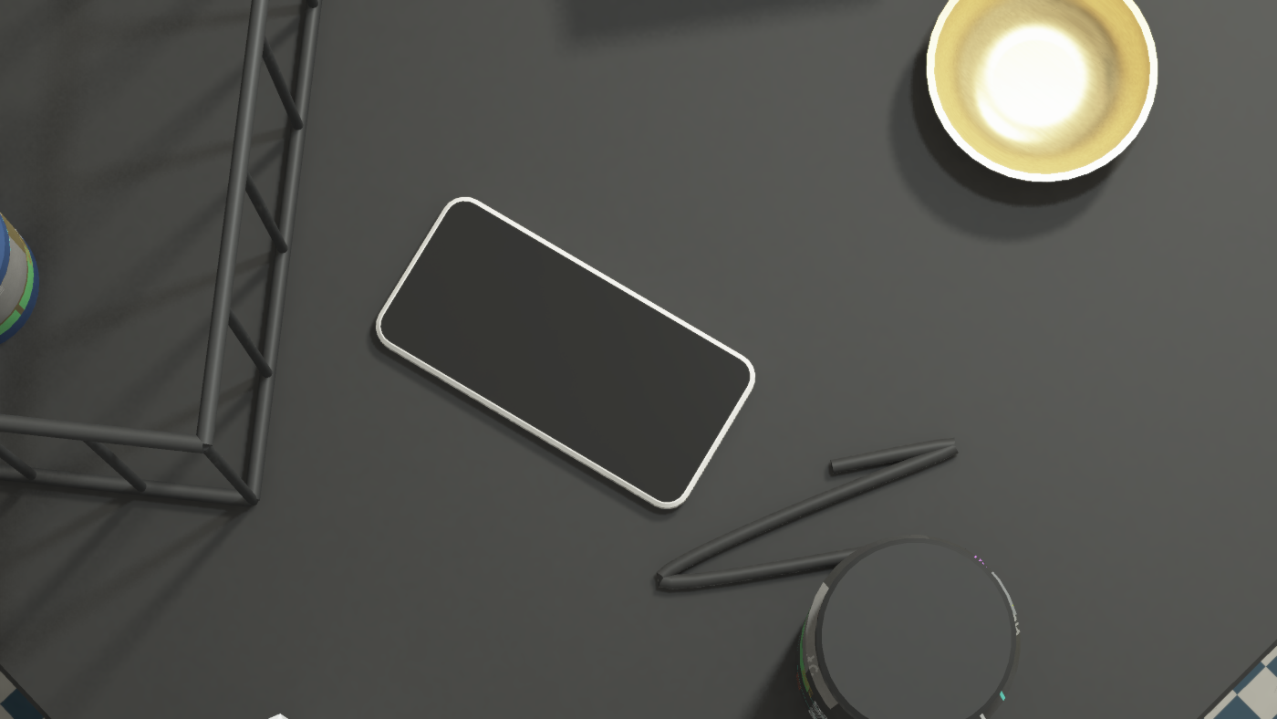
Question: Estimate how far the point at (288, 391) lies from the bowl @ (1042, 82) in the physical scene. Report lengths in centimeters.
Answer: 34 cm

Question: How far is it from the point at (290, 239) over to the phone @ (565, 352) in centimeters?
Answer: 12 cm

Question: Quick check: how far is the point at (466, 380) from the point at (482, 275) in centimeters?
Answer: 4 cm

